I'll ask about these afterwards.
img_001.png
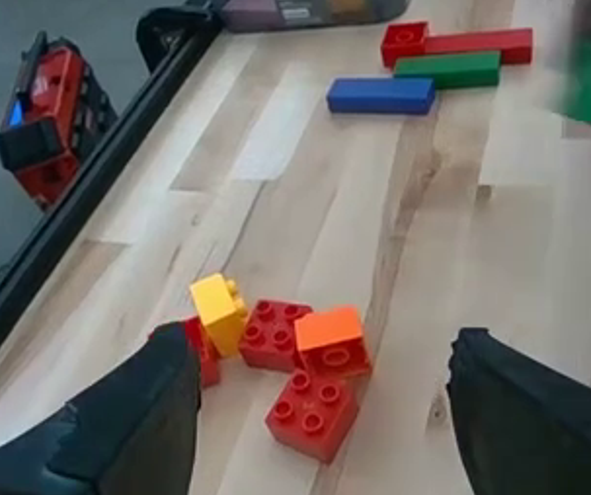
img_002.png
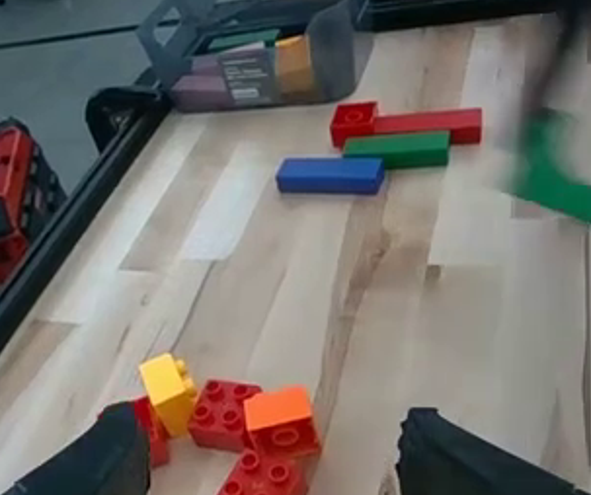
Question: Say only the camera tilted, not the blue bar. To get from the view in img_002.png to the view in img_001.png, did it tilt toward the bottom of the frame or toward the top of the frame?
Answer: Toward the bottom of the frame

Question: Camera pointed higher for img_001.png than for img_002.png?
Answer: No

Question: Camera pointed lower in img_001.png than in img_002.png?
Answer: Yes

